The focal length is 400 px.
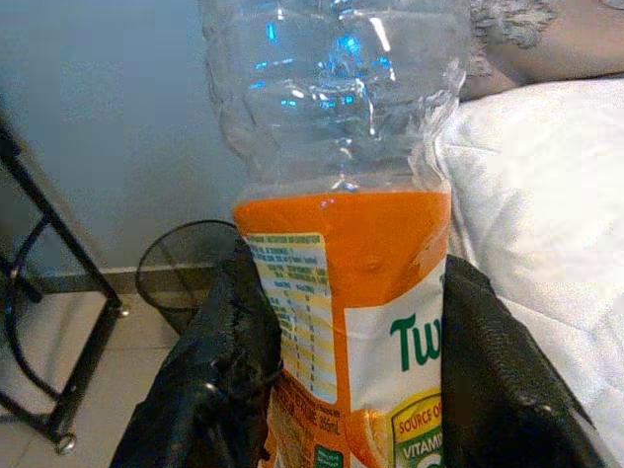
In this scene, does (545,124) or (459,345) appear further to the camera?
(545,124)

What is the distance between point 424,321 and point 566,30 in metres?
0.590

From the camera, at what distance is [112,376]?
0.888 meters

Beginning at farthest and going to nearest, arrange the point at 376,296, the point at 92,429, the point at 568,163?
the point at 92,429 → the point at 568,163 → the point at 376,296

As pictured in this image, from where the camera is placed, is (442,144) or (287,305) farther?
(442,144)

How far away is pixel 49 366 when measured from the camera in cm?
89.9

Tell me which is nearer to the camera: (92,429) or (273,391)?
(273,391)

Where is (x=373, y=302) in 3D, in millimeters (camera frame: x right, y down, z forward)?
(9, 10, 61)

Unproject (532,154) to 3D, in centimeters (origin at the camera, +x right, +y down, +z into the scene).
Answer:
(22.5, -8.1, 40.5)

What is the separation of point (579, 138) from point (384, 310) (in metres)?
0.452

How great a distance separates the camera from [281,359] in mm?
73

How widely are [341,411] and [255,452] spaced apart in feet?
0.051

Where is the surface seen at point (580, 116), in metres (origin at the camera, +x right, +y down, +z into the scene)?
(0.296, -0.130, 0.437)

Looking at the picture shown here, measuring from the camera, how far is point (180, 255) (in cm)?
94.1

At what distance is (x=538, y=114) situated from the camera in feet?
1.482

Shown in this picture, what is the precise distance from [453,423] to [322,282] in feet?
0.111

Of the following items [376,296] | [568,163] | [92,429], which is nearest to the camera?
[376,296]

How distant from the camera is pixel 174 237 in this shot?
90.8 centimetres

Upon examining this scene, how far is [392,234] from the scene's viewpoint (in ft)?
0.197

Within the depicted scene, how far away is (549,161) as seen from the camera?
0.394m

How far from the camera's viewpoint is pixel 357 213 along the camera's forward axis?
5.8cm

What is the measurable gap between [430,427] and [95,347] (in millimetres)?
1023

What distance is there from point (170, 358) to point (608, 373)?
291 mm
